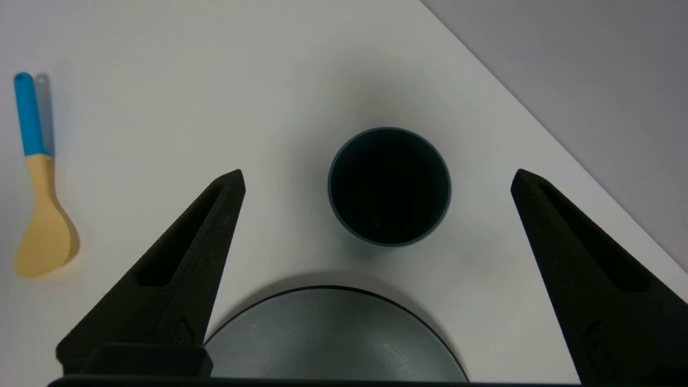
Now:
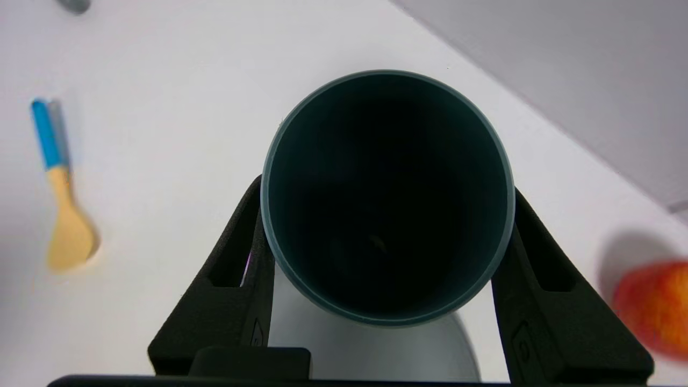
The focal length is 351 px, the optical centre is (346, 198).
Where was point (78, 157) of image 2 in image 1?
[64, 145]
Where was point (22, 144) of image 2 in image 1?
out of view
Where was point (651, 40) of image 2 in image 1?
out of view
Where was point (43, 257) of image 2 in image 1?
[12, 257]
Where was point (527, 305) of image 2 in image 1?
on the gripper
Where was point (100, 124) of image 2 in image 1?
[92, 109]
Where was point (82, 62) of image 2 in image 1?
[79, 33]
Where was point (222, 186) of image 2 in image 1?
hidden
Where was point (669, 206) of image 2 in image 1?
out of view
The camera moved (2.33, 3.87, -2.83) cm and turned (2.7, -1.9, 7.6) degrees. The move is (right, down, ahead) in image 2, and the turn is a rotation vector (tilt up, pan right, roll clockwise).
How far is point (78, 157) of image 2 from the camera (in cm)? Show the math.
Match in image 1: (64, 145)
Lens distortion: small
With the camera's turn undone = (64, 145) rotated by (-2.7, 1.9, -7.6) degrees = (80, 199)
Disparity in y = 199 - 157 = 42 px
Pixels from centre = 199 - 198 = 1 px
Depth = (focal length × move down - pixels from centre × move ahead) / disparity = (351 × 3.87 - 1 × (-2.83)) / 42 = (1358.37 - (-2.83)) / 42 = 1361.2 / 42 = 32.4 cm
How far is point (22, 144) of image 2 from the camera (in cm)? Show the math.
Match in image 1: out of view, so can't triangulate
Depth ≈ 32.6 cm
